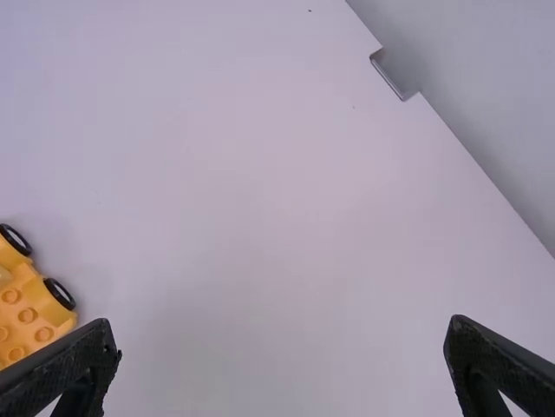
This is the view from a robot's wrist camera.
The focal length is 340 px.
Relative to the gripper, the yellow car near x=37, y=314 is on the left.
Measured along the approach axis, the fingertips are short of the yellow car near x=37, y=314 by 9.1cm.
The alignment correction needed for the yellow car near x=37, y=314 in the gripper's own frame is 15.3cm left and 7.7cm down.
